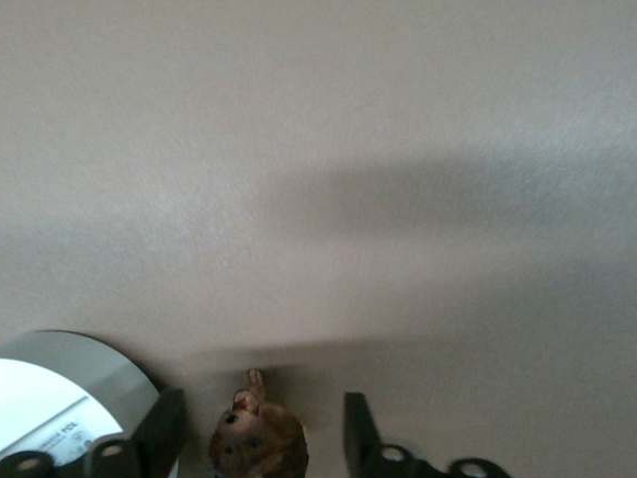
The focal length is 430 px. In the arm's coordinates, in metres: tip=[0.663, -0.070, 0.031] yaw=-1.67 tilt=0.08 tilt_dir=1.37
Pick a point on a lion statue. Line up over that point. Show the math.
Lion statue: pixel (256, 450)
Going straight down, the gripper lands at: (262, 428)
Error right in the picture ~ 0.002 m
Error up in the picture ~ 0.007 m (as if seen from straight overhead; perspective puts the point's pixel below the landing spot)
Picture right, in the arm's axes = (cos(yaw), sin(yaw)) = (cos(-1.67), sin(-1.67)) = (-0.099, -0.995)
Picture up, in the arm's axes = (-sin(yaw), cos(yaw)) = (0.995, -0.099)
Move = error right * picture right + error up * picture up = 0.002 * (-0.099, -0.995) + 0.007 * (0.995, -0.099) = (0.007, -0.003) m
Goal = tip + move = (0.663, -0.070) + (0.007, -0.003) = (0.670, -0.073) m
Length of the move = sqrt(0.007**2 + (-0.003)**2) = 0.008 m
Lined up to begin with (within 0.02 m)? 0.008 < 0.02, so yes
